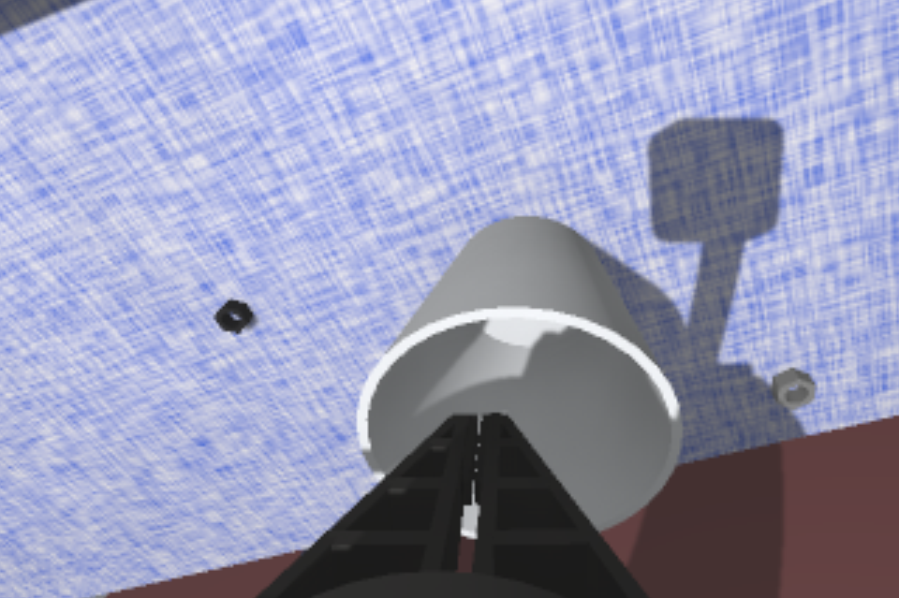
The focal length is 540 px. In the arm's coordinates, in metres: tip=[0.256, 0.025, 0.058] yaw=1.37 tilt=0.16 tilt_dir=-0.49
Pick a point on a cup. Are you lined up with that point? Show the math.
Cup: at (532, 369)
Spot straight below the gripper: (504, 264)
Offset right in the image ~ 0.012 m
Offset up in the image ~ -0.043 m
Image right, in the arm's axes = (cos(yaw), sin(yaw)) = (cos(1.37), sin(1.37)) = (0.199, 0.980)
Image up, in the arm's axes = (-sin(yaw), cos(yaw)) = (-0.980, 0.199)
Move = offset right * image right + offset up * image up = 0.012 * (0.199, 0.980) + (-0.043) * (-0.980, 0.199) = (0.045, 0.003) m
Target = tip + move = (0.256, 0.025) + (0.045, 0.003) = (0.301, 0.028) m
Distance to move = sqrt(0.045**2 + 0.003**2) = 0.045 m
Lined up (within 0.02 m)? 0.045 >= 0.02, so no
